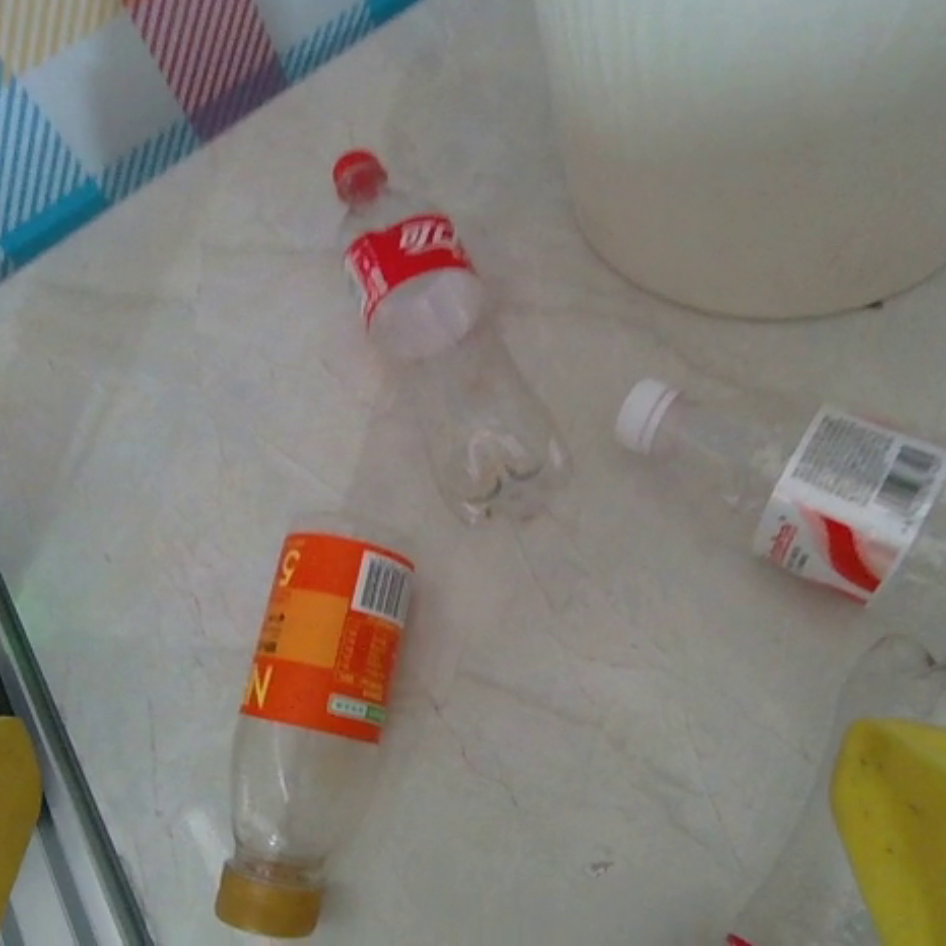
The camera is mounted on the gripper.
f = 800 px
Seen from the wrist camera, if the orange-labelled bottle @ (325, 640) were carried over to a box held by the gripper, which way would the orange-labelled bottle @ (325, 640) move, right or left? right
When a scanner sweeps this picture from top to bottom, does it reach the red-labelled bottle @ (419, 266) later than the orange-labelled bottle @ (325, 640)? no
